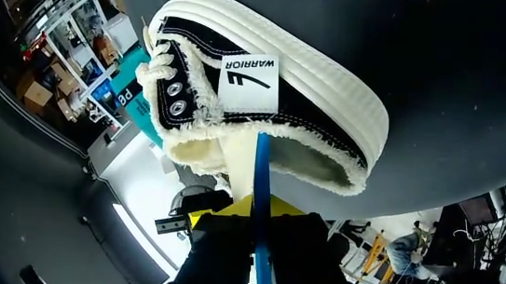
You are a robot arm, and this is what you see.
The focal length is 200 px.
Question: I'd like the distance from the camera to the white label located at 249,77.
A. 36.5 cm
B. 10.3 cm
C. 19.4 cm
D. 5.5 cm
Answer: B

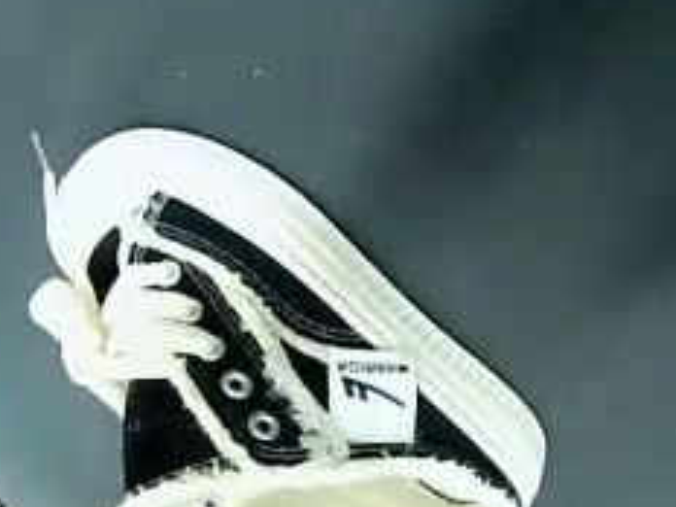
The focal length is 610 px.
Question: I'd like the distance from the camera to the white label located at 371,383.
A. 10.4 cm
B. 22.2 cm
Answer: B

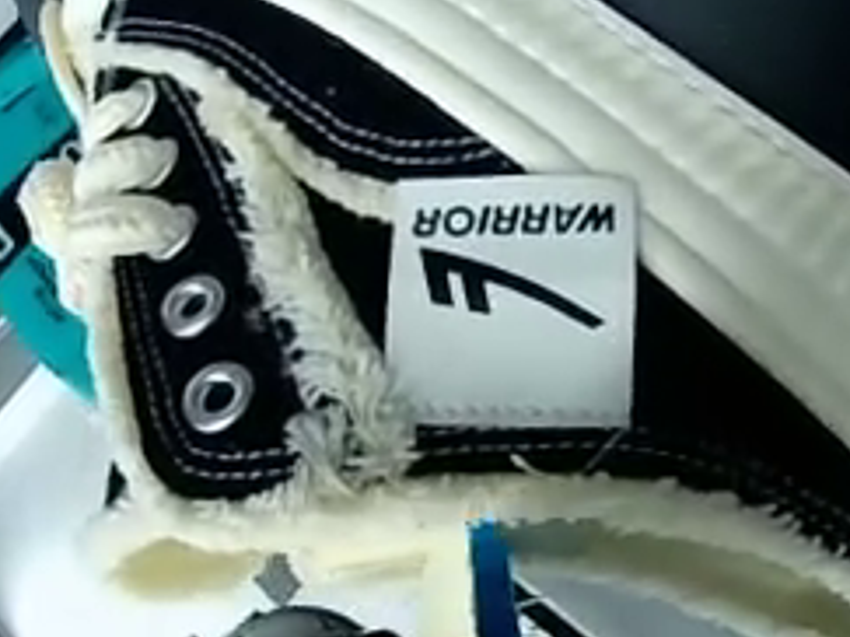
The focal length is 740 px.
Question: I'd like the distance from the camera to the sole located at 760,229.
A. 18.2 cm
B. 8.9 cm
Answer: B

